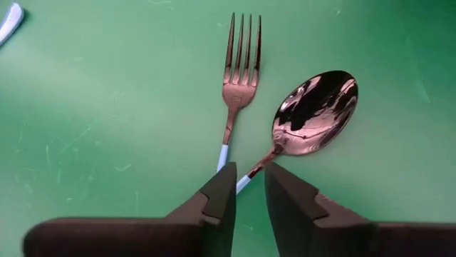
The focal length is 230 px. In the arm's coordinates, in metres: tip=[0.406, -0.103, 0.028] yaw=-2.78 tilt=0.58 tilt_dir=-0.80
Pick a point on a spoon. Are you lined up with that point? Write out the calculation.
Spoon: pixel (315, 111)
Going straight down, the gripper lands at: (259, 168)
Gap right in the image ≈ 0.032 m
Gap up in the image ≈ 0.031 m
Image right, in the arm's axes = (cos(yaw), sin(yaw)) = (cos(-2.78), sin(-2.78)) = (-0.935, -0.354)
Image up, in the arm's axes = (-sin(yaw), cos(yaw)) = (0.354, -0.935)
Move = gap right × image right + gap up × image up = 0.032 × (-0.935, -0.354) + 0.031 × (0.354, -0.935) = (-0.019, -0.040) m
New position = tip + move = (0.406, -0.103) + (-0.019, -0.040) = (0.387, -0.143) m
Distance to move = √((-0.019)² + (-0.040)²) = 0.044 m
Lined up (within 0.02 m)? 0.044 ≥ 0.02, so no
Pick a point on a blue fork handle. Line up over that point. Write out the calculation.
Blue fork handle: pixel (224, 152)
Going straight down, the gripper lands at: (259, 168)
Gap right in the image ≈ -0.022 m
Gap up in the image ≈ 0.009 m
Image right, in the arm's axes = (cos(yaw), sin(yaw)) = (cos(-2.78), sin(-2.78)) = (-0.935, -0.354)
Image up, in the arm's axes = (-sin(yaw), cos(yaw)) = (0.354, -0.935)
Move = gap right × image right + gap up × image up = -0.022 × (-0.935, -0.354) + 0.009 × (0.354, -0.935) = (0.024, -0.001) m
New position = tip + move = (0.406, -0.103) + (0.024, -0.001) = (0.430, -0.104) m
Distance to move = √(0.024² + (-0.001)²) = 0.024 m
Lined up to begin with (within 0.02 m)? 0.024 ≥ 0.02, so no
